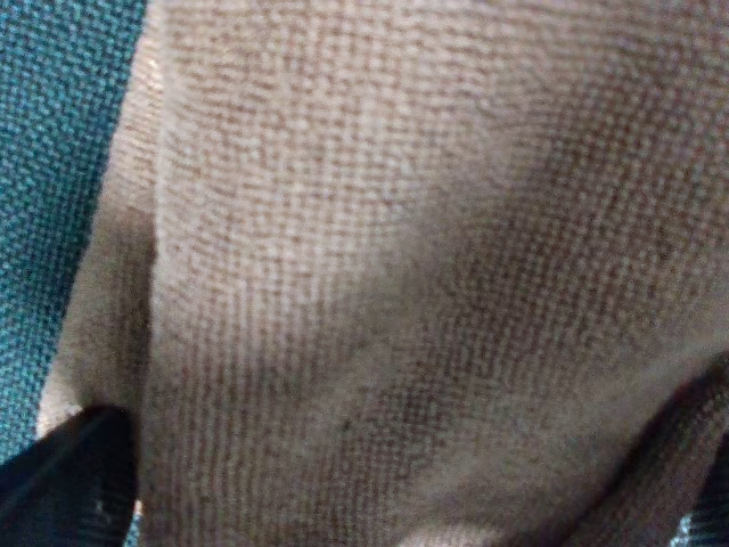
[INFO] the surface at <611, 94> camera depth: 3 in.
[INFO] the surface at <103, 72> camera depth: 4 in.
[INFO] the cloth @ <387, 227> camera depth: 3 in.
